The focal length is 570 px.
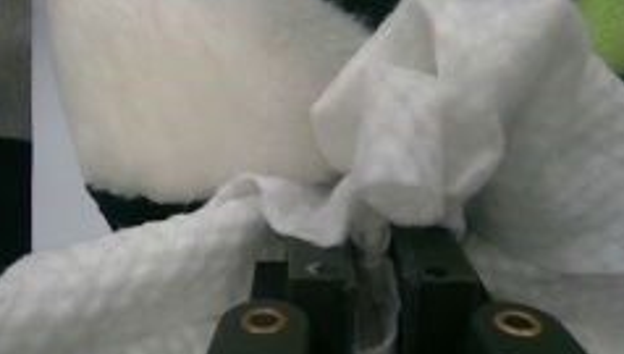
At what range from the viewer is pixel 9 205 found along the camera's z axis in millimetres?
384

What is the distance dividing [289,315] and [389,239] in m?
0.028

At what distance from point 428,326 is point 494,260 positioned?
1.16 inches

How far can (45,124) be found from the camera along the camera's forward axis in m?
0.316

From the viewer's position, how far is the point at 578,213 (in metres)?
0.091

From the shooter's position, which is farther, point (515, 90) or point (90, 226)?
point (90, 226)

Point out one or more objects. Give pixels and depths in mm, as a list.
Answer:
- crumpled white wet wipe (426, 174): 84 mm

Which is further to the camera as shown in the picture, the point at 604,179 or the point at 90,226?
the point at 90,226

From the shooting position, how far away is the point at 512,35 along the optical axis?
0.258 ft

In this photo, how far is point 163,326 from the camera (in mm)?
95

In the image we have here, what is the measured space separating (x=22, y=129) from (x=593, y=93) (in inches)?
53.91

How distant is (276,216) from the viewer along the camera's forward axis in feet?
0.300

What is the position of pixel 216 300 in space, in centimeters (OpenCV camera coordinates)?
(-1.7, 2.1, 9.8)

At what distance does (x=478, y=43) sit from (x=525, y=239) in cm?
3.6

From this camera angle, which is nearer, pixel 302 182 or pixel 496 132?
pixel 496 132

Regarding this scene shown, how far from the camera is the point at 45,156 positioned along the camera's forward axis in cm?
30.1

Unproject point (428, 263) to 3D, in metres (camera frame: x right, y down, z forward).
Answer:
(0.016, 0.012, 0.078)

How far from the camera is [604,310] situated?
0.096 metres
